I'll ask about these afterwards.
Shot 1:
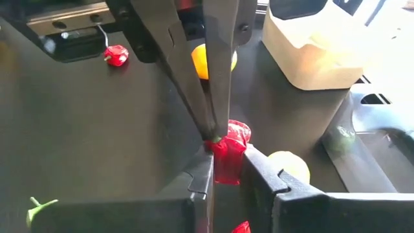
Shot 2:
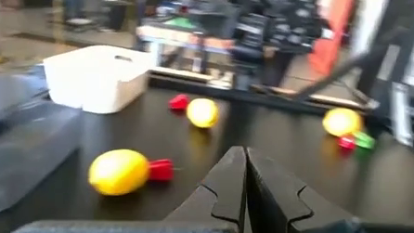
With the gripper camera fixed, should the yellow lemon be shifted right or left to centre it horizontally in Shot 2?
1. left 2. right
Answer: 2.
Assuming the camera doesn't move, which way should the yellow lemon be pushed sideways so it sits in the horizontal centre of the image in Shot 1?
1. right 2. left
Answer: 2.
